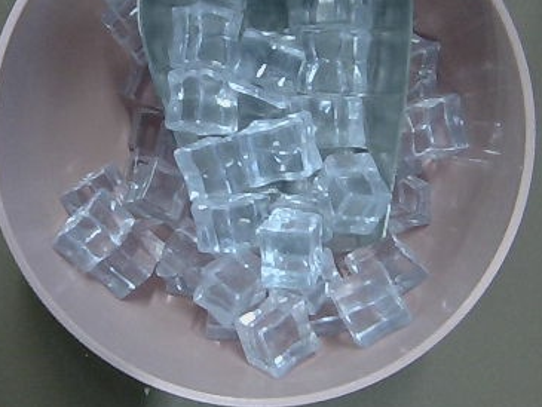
### The surface at x=434, y=337 — depth, in inches? Return JSON.
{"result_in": 10.0}

### Please report the distance between the lens and the surface at x=6, y=52. Measure in inches. Return JSON.
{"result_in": 9.6}

### At what distance from the camera does the surface at x=309, y=51 appear, in inches? Return JSON.
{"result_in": 10.1}

### Of the surface at x=15, y=339 and the surface at x=518, y=135, which has the smaller depth? Return JSON.
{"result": "surface at x=518, y=135"}

### please estimate depth for the surface at x=296, y=331
Measure in inches. Return JSON.
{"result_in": 10.8}

### Guess how far the surface at x=492, y=395 is from the lens. Measure in inches. Return JSON.
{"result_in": 14.0}

